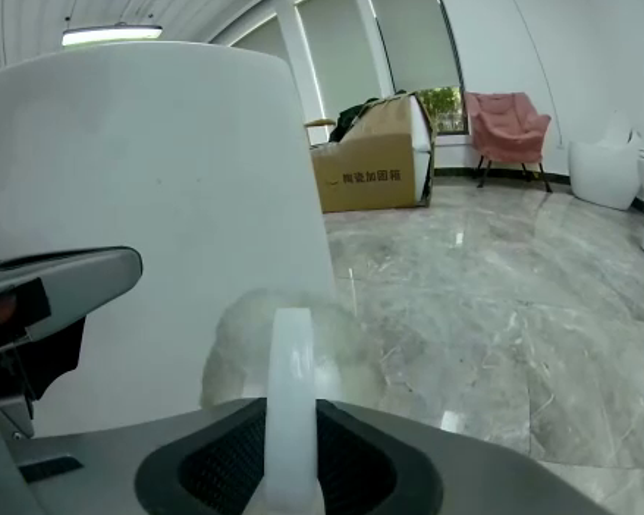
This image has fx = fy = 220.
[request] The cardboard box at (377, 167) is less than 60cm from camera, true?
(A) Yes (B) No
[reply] B
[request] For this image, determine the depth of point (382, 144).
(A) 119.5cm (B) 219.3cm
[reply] A
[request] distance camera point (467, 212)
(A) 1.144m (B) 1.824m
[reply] A
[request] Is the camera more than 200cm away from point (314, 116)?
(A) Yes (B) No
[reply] A
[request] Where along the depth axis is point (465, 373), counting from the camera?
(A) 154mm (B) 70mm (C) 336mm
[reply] C
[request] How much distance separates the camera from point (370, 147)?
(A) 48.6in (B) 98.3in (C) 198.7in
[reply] A
